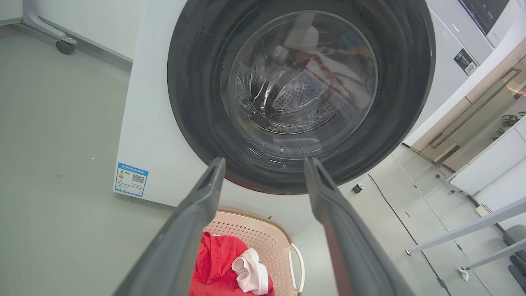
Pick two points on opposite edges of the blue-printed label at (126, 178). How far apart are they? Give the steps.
True size: about 7.4 cm
Edge pixels: (116, 176), (145, 183)
Apparent size = sqrt((145 - 116)^2 + (183 - 176)^2) = 30 px
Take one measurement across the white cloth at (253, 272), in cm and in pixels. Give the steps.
True size: about 7.5 cm
Edge pixels: (236, 279), (265, 268)
Apparent size = sqrt((265 - 236)^2 + (279 - 268)^2) = 31 px
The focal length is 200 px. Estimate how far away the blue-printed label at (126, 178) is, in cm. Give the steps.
Depth = focal length * true size / apparent size = 200 * 7.4 / 30 = 49.3 cm
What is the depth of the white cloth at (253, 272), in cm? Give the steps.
Depth = focal length * true size / apparent size = 200 * 7.5 / 31 = 48.4 cm
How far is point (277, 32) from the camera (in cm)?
33.6
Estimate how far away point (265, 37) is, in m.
0.339
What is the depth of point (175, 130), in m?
0.437
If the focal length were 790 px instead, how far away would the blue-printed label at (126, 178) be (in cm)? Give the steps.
Depth = focal length * true size / apparent size = 790 * 7.4 / 30 = 194.9 cm
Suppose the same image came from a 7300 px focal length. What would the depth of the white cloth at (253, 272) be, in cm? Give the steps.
Depth = focal length * true size / apparent size = 7300 * 7.5 / 31 = 1766.1 cm
